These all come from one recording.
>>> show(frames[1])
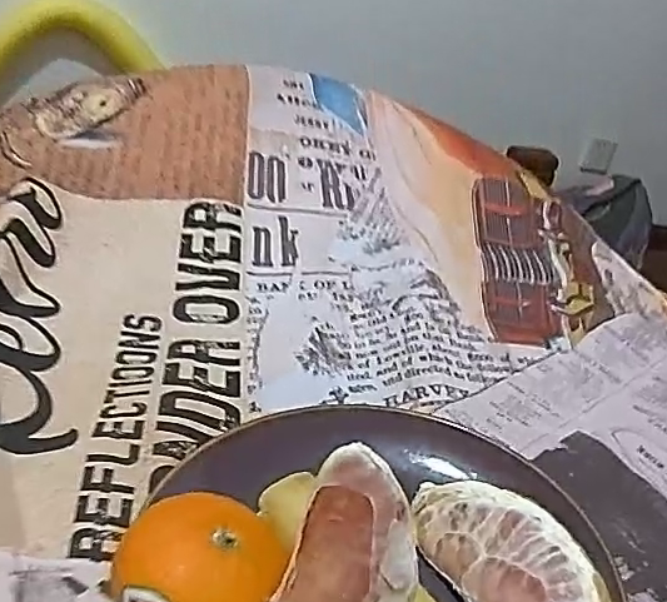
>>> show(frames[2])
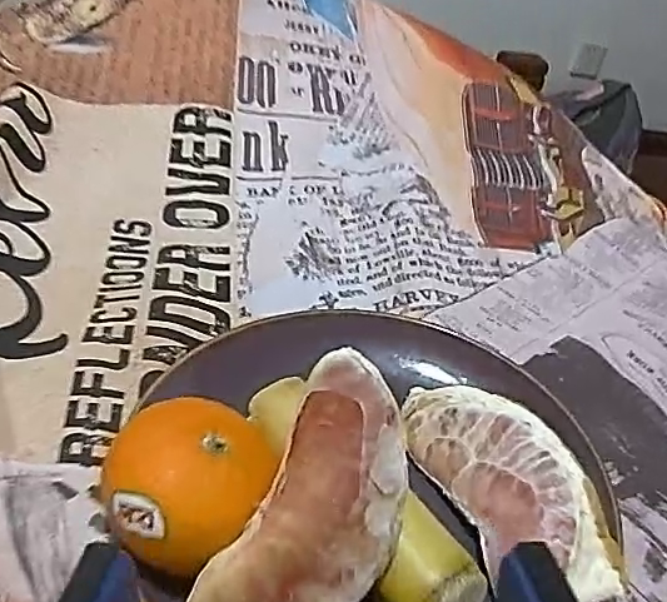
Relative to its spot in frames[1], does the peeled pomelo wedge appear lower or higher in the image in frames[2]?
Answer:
Higher
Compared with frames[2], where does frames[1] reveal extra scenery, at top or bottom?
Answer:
Top
